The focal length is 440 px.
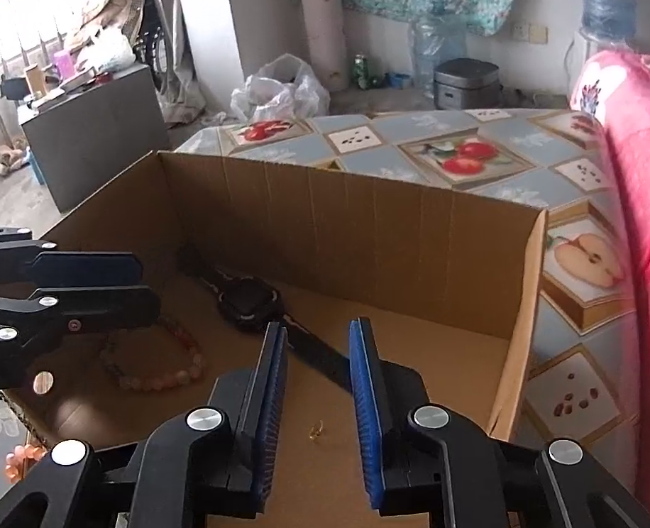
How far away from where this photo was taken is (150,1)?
1713 mm

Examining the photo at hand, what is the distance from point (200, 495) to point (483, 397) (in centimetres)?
23.2

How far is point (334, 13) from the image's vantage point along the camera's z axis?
1.833 meters

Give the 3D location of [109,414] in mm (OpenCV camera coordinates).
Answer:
(-155, 112, 277)

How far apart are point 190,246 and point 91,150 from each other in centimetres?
138.7

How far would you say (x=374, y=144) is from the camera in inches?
21.18

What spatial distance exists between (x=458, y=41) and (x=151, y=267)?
1.873m

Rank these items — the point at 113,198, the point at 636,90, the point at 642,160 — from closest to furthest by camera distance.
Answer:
the point at 113,198 < the point at 642,160 < the point at 636,90

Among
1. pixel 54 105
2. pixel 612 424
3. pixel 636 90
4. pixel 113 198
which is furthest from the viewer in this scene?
pixel 54 105

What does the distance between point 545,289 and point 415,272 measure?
0.118m

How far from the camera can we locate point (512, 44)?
1.746 meters

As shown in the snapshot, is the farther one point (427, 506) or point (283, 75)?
point (283, 75)

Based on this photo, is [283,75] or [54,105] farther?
[283,75]

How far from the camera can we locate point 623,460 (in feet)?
0.696

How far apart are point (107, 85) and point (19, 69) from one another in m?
1.285

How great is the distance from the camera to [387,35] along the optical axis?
1.955 m

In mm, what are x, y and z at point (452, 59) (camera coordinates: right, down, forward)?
(562, -882, 1700)

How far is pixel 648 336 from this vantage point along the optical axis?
29.3 cm

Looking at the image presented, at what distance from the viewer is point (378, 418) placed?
8.5 centimetres

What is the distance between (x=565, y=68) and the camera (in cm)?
170.4

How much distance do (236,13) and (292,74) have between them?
396 mm

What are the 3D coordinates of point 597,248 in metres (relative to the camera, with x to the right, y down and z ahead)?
(0.245, -0.010, 0.338)

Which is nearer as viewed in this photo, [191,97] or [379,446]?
[379,446]
